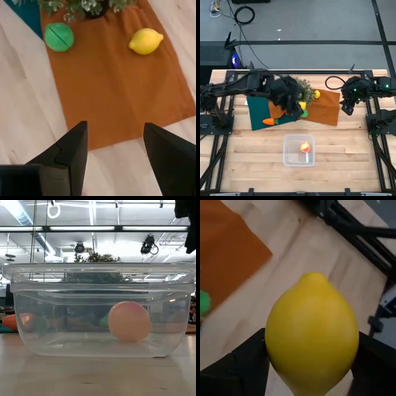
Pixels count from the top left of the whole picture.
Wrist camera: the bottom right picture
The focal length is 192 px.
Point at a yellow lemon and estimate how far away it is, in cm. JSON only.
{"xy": [311, 336], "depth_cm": 7.9}
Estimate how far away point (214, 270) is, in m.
0.402
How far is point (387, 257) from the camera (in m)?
0.639
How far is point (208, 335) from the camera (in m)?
0.381
